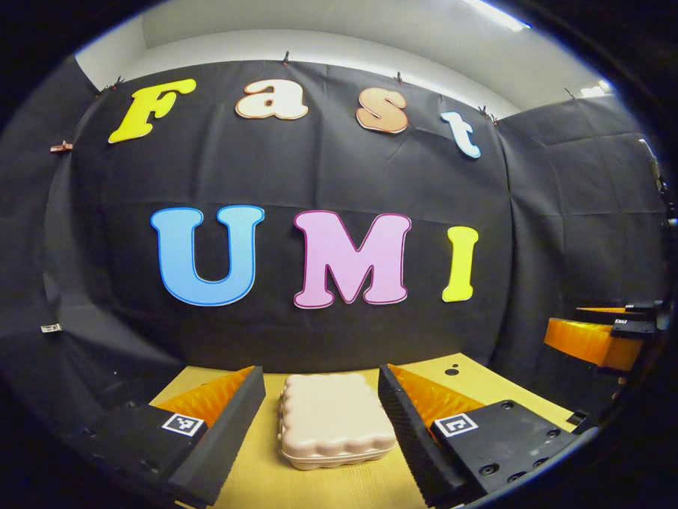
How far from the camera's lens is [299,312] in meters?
0.68

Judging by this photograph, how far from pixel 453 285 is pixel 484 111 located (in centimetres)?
112.5

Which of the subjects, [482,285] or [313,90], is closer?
[313,90]

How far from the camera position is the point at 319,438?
0.967 feet

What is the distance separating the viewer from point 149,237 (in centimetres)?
52.6

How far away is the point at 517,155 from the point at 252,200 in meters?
1.30

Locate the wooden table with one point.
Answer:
(323, 495)

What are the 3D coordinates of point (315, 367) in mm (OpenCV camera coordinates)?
(-78, 443, 754)

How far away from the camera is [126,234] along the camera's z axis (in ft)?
1.63

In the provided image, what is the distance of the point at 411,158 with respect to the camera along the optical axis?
2.547 feet

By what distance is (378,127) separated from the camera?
73.7cm

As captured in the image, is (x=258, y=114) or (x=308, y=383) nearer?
(x=308, y=383)

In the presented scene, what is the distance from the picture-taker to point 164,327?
1.925ft

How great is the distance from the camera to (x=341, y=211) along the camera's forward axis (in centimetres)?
69.3

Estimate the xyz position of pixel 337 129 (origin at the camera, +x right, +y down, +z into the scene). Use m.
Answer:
(-0.002, -0.461, 0.692)

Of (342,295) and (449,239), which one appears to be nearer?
(342,295)

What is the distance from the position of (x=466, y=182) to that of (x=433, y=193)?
8.24 inches

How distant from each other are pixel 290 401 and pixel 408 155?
0.90m
